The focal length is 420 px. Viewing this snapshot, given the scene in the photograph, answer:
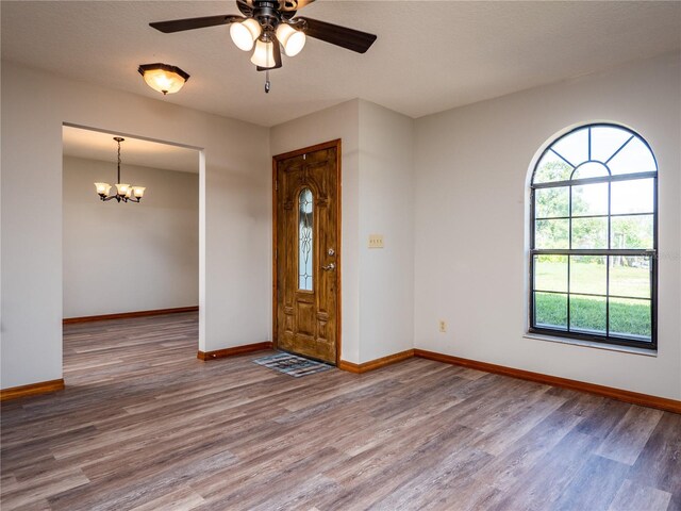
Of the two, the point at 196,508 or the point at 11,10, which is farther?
the point at 11,10

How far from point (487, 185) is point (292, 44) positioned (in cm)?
266

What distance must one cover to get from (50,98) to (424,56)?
122 inches

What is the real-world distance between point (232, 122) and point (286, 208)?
44.8 inches

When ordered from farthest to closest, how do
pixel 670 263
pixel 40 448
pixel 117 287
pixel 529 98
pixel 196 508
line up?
pixel 117 287 → pixel 529 98 → pixel 670 263 → pixel 40 448 → pixel 196 508

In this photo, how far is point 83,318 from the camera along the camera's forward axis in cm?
689

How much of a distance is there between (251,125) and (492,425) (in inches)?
158

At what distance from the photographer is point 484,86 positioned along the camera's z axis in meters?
3.81

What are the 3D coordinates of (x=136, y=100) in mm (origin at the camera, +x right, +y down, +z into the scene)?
(-1966, -1494, 4035)

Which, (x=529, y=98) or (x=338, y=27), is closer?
(x=338, y=27)

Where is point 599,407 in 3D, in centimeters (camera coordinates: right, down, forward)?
(198, 116, 320)

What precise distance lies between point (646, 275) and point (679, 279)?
0.24 metres

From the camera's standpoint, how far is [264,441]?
263cm

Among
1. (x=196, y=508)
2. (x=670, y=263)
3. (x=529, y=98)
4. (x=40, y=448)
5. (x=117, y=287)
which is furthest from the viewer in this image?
(x=117, y=287)

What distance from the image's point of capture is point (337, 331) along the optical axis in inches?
169

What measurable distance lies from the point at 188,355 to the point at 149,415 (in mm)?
1787

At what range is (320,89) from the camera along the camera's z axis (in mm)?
3881

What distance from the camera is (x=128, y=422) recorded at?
2.93 metres

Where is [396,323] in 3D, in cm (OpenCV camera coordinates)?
(61, 73, 454)

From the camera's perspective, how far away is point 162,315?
7.67 meters

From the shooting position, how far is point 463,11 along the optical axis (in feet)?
8.48

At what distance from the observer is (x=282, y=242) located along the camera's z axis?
5016 mm

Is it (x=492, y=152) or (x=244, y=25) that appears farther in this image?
(x=492, y=152)
